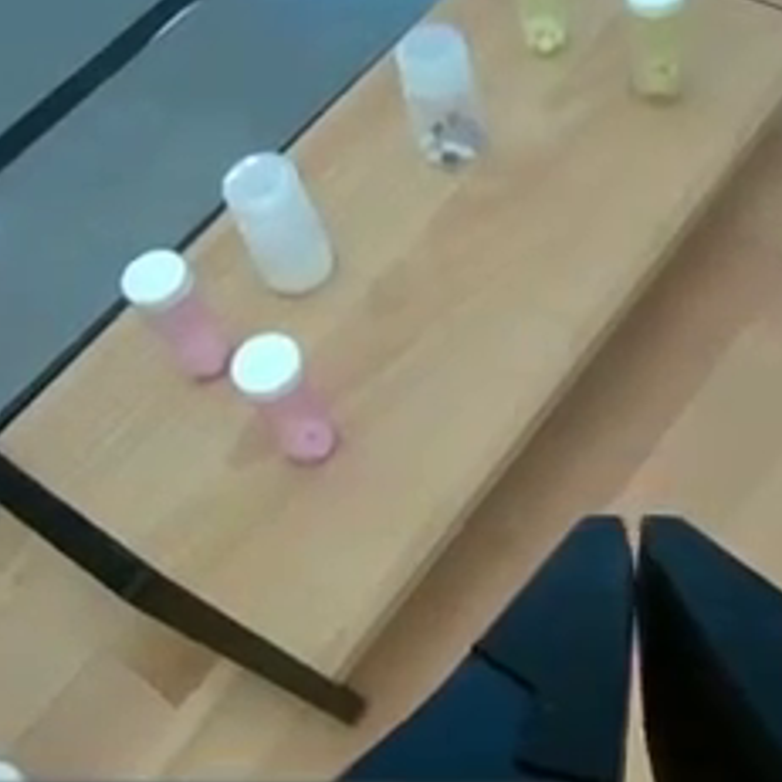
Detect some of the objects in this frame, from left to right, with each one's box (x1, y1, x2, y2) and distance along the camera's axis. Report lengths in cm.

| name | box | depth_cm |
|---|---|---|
| pink bottle with white lid | [122, 251, 230, 379] | 43.9 |
| clear plastic container | [223, 152, 335, 295] | 46.8 |
| pink bottle with white lid | [230, 332, 339, 464] | 41.0 |
| clear plastic container | [396, 24, 484, 169] | 51.4 |

